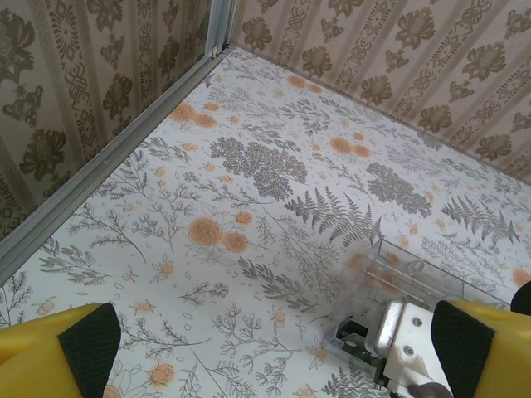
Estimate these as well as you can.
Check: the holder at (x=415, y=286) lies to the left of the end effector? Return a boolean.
false
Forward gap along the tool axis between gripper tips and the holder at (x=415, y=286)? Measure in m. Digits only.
0.278
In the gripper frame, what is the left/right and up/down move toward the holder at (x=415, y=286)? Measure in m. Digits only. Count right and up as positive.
(0.200, -0.230)
